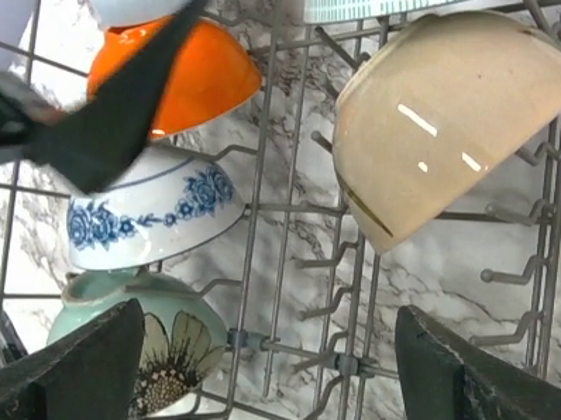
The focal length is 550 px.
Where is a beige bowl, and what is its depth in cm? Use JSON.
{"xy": [463, 86], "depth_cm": 19.4}
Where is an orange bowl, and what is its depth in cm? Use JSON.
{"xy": [216, 75], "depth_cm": 32.5}
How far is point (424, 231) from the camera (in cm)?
33.9
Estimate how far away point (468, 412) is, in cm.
8.7
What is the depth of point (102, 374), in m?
0.12
